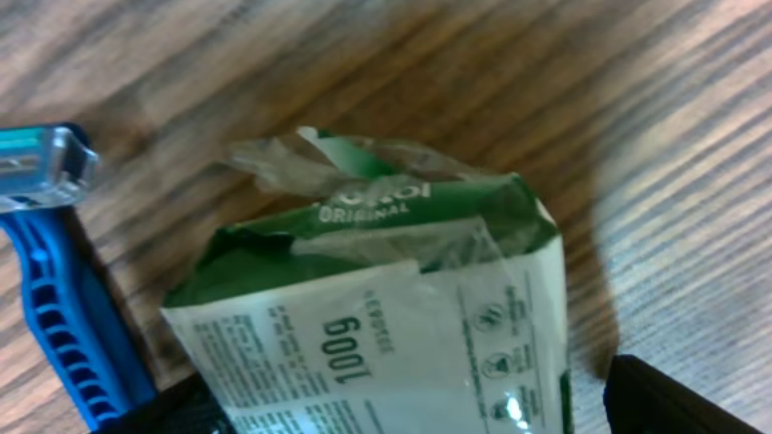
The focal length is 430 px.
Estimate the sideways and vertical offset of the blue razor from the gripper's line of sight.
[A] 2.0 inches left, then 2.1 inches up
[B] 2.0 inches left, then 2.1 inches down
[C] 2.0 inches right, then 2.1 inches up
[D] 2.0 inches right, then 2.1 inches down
[A] 2.0 inches left, then 2.1 inches up

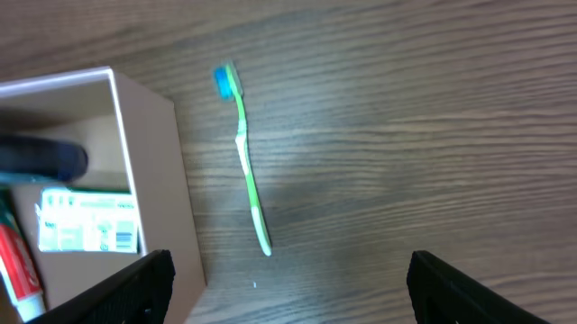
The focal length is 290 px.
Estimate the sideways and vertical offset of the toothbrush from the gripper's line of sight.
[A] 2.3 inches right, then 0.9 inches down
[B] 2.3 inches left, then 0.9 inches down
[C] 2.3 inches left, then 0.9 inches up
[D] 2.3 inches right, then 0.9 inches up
[C] 2.3 inches left, then 0.9 inches up

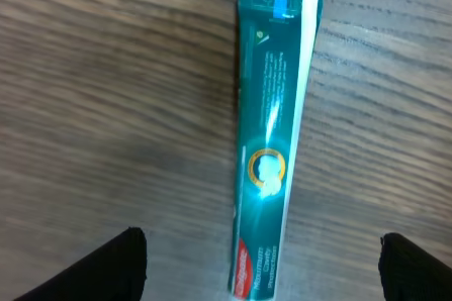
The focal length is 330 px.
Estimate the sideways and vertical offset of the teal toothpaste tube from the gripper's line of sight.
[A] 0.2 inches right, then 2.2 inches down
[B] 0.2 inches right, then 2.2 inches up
[B] 0.2 inches right, then 2.2 inches up

